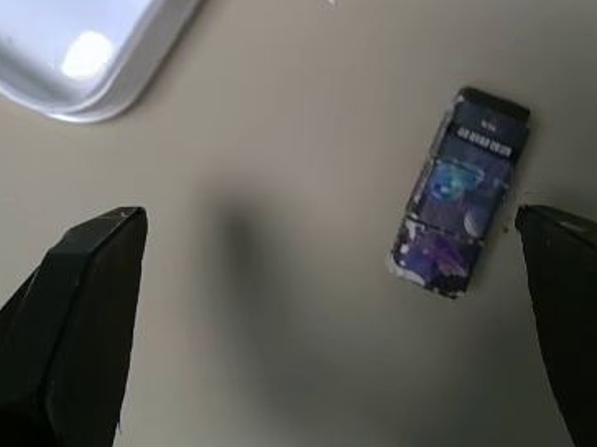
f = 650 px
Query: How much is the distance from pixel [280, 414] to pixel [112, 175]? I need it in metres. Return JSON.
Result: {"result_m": 0.068}
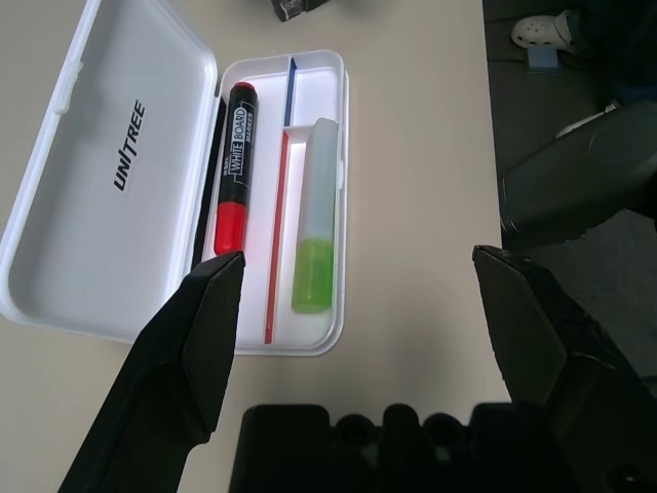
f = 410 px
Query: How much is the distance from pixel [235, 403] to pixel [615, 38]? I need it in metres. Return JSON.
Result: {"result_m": 1.229}
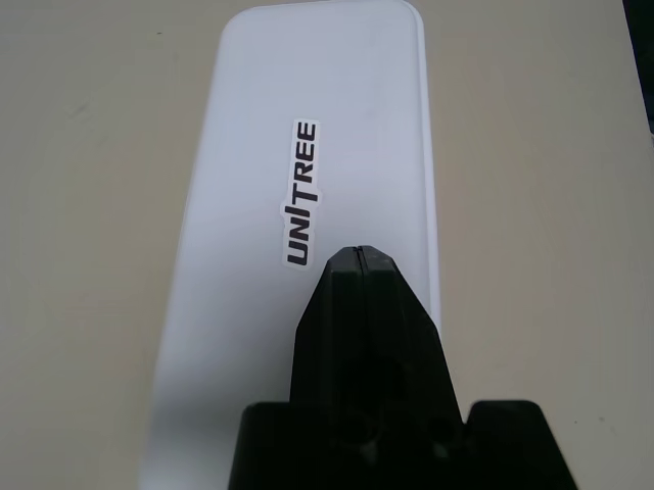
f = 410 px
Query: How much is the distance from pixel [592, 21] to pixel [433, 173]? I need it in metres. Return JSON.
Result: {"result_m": 0.102}
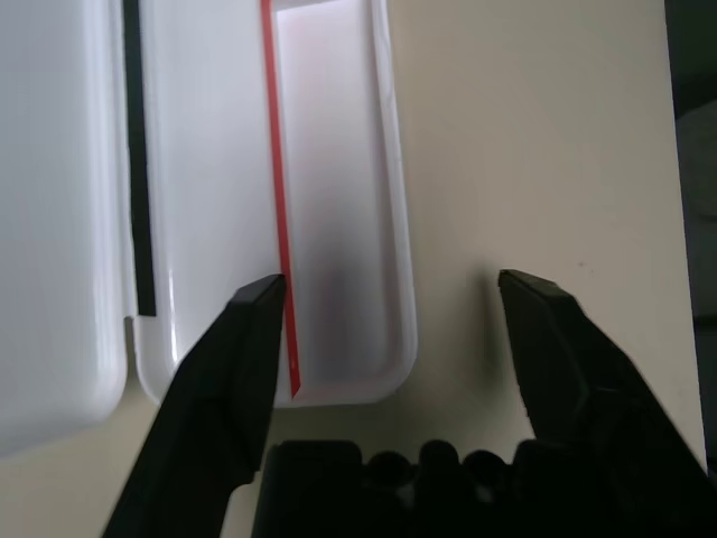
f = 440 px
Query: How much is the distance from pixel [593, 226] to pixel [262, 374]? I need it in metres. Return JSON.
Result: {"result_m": 0.105}
